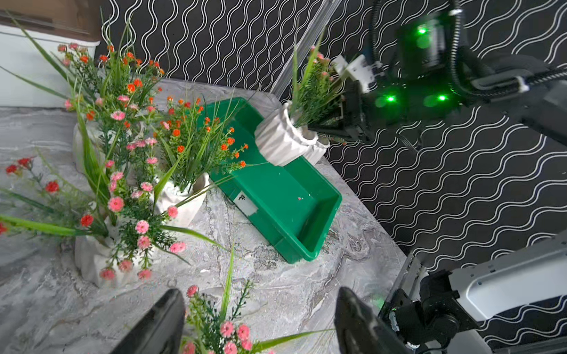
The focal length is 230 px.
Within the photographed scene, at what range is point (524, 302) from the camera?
0.400 meters

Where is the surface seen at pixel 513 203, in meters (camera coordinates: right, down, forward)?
(0.553, 0.060, 0.626)

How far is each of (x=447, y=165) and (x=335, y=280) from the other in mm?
456

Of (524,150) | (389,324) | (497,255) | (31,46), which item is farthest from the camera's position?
(497,255)

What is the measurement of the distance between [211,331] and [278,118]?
31.4 centimetres

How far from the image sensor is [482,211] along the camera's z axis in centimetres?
66.6

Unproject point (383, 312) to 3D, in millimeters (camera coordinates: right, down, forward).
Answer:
(211, 272, 532)

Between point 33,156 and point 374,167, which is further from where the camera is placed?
point 374,167

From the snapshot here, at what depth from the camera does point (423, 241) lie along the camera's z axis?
30.05 inches

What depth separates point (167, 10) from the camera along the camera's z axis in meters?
0.517

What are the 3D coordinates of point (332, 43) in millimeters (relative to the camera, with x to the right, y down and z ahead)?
(173, -452, 850)

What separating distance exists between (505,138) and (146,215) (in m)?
0.786

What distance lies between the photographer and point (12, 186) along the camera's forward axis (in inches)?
10.26

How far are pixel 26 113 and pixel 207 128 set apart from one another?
0.968 ft

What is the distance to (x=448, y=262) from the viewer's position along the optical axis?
2.396 feet

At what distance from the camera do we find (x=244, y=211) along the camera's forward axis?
45.3 cm

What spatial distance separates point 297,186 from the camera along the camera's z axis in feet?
2.097

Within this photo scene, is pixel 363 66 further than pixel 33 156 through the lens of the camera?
Yes

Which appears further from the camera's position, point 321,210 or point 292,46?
point 292,46

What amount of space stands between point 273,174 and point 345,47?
0.526 m

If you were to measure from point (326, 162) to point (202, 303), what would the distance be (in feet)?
2.341

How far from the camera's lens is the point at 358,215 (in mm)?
734

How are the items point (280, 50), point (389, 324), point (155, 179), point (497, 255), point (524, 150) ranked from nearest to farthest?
1. point (155, 179)
2. point (389, 324)
3. point (524, 150)
4. point (497, 255)
5. point (280, 50)
